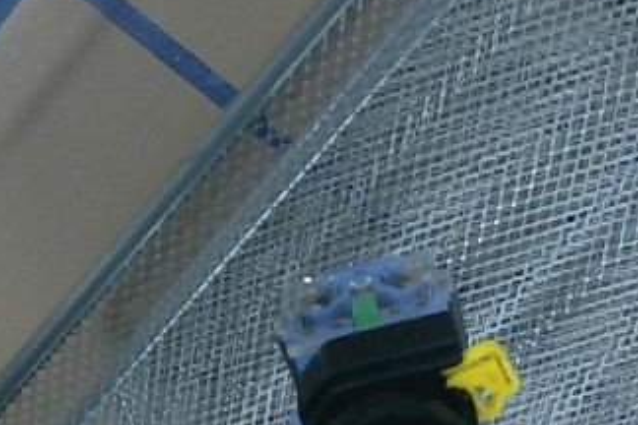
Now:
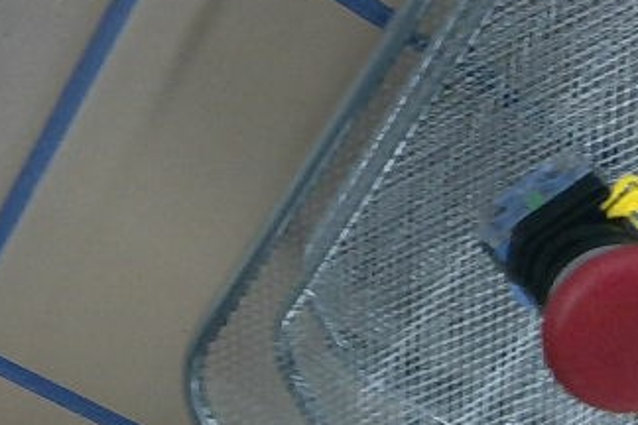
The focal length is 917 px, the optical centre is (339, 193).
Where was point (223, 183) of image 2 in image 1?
[48, 266]
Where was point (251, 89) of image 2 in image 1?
[91, 169]
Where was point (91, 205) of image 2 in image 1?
out of view
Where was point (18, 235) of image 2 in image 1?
out of view
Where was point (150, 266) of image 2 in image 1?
out of view
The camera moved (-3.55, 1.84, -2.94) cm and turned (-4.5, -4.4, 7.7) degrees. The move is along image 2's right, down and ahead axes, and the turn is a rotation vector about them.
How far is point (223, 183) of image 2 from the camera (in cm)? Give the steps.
In image 1: (48, 266)
Lens distortion: small
Without the rotation = (48, 266) rotated by (4.5, 4.4, -7.7) degrees = (132, 226)
Disparity in x = 132 - 223 = -91 px
Pixels from centre = 132 - 339 = -207 px
Depth = (focal length · move right - pixels from centre · move ahead) / disparity = (917 · (-3.55) - (-207) · (-2.94)) / (-91) = (-3255.35 - 608.58) / (-91) = -3863.93 / (-91) = 42.5 cm
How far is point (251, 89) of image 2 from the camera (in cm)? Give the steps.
In image 1: (91, 169)
Lens distortion: small
Without the rotation = (91, 169) rotated by (4.5, 4.4, -7.7) degrees = (158, 126)
Disparity in x = 158 - 251 = -93 px
Pixels from centre = 158 - 339 = -181 px
Depth = (focal length · move right - pixels from centre · move ahead) / disparity = (917 · (-3.55) - (-181) · (-2.94)) / (-93) = (-3255.35 - 532.14) / (-93) = -3787.49 / (-93) = 40.7 cm
